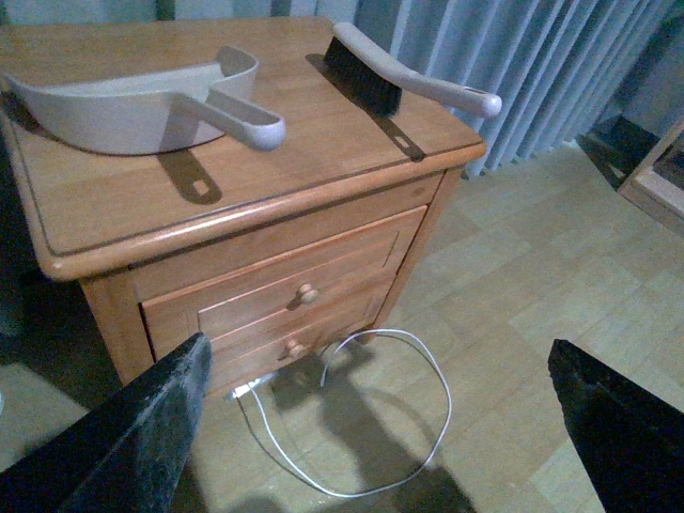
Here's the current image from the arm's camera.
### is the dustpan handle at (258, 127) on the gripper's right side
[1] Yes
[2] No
[2]

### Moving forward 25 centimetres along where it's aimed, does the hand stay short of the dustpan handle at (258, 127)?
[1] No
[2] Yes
[1]

